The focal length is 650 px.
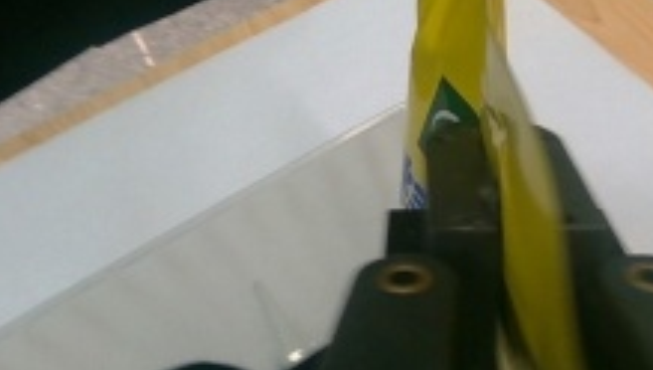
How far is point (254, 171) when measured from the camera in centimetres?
34.3

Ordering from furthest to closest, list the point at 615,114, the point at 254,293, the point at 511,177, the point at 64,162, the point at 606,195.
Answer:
the point at 64,162 > the point at 615,114 > the point at 606,195 > the point at 254,293 > the point at 511,177

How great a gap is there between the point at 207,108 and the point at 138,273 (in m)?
0.181

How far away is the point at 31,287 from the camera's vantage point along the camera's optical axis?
338mm

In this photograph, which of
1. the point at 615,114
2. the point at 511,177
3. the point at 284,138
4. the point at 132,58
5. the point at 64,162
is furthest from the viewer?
the point at 132,58

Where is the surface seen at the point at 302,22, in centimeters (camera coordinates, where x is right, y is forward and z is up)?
(-1.4, 40.1, 10.1)

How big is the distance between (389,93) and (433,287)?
287 millimetres

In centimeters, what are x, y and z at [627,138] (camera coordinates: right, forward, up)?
(14.2, 28.8, 2.1)

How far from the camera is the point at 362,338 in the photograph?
2.46 inches

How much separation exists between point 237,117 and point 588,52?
0.195 metres

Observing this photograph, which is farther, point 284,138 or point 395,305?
point 284,138

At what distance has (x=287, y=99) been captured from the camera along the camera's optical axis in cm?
36.6

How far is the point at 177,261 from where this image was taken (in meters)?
0.215

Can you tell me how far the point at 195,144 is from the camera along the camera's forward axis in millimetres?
365

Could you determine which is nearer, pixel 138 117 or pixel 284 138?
pixel 284 138

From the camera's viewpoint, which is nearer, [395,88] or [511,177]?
[511,177]

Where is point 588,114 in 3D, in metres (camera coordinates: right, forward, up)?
(0.129, 0.302, 0.034)

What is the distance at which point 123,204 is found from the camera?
35.3 centimetres

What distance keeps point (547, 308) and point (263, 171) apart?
0.274 metres

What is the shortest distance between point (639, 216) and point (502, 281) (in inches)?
8.54

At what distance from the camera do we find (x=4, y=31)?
117.7cm

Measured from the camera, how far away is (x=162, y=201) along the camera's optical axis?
34.8 centimetres

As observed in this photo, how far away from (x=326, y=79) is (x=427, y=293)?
308mm
